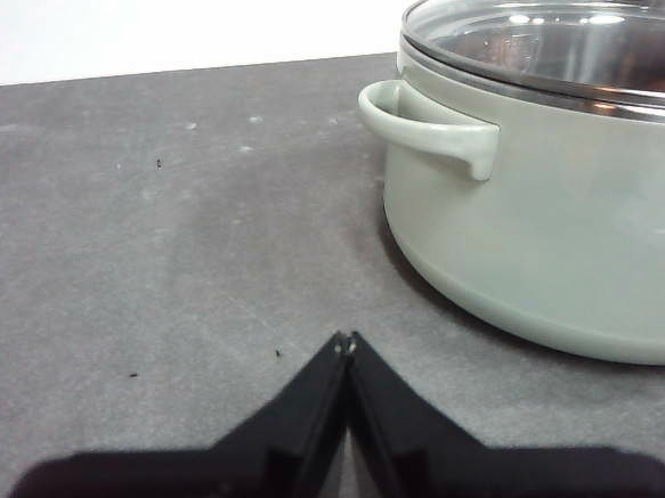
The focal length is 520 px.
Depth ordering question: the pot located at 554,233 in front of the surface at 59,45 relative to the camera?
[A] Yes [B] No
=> A
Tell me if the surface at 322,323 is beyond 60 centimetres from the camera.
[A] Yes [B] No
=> B
